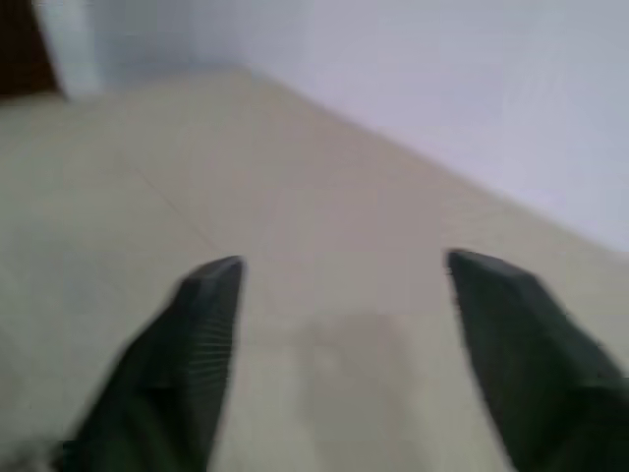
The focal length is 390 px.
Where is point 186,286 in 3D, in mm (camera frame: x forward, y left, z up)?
(79, 25, -10)

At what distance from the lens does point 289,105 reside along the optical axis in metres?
0.824

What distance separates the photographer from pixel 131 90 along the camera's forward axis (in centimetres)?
85.2

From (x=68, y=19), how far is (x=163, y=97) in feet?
0.850

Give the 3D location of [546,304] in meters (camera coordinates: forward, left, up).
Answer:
(0.070, -0.043, -0.013)

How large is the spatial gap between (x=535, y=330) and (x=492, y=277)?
15 millimetres

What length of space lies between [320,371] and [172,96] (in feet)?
2.379

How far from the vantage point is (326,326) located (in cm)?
36.2

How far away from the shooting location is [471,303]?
3.55 inches

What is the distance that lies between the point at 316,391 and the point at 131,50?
0.887 m

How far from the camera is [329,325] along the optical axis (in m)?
0.363

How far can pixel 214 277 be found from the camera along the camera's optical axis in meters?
0.082

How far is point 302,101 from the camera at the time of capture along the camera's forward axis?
2.759 ft

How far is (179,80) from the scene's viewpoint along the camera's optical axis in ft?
2.922

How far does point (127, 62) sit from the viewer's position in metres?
0.886

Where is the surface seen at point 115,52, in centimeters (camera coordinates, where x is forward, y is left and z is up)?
(87.2, 44.0, 41.2)

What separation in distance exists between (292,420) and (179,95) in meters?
0.754
